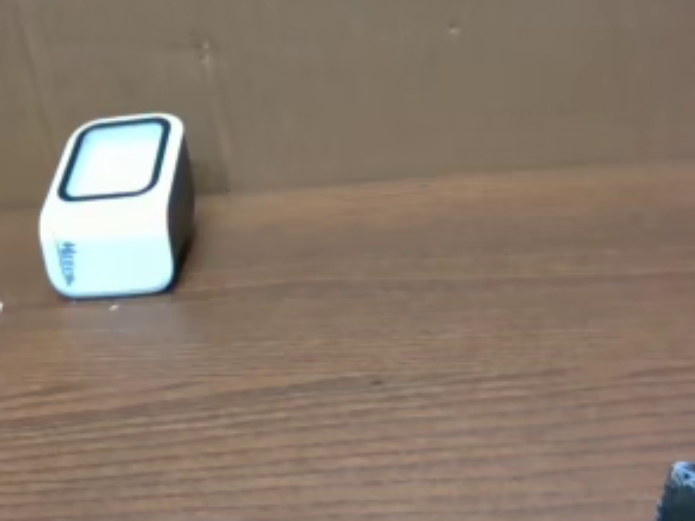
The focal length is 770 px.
- Give the depth of the spot at pixel 307,171 relative to the camera. Give it in centimeters.
- Around 63.4 cm
- Please tell me the depth of the spot at pixel 183,86 as seen from the camera. Give it in centimeters.
- Around 60.7 cm
- Farther one, the spot at pixel 271,145 or the spot at pixel 145,413?
- The spot at pixel 271,145
- Which is nearest the camera out of the spot at pixel 32,219 and the spot at pixel 473,387?
- The spot at pixel 473,387
- Would you say the spot at pixel 262,453 lies more than 29 cm from where the camera is? Reply YES or NO.
- YES
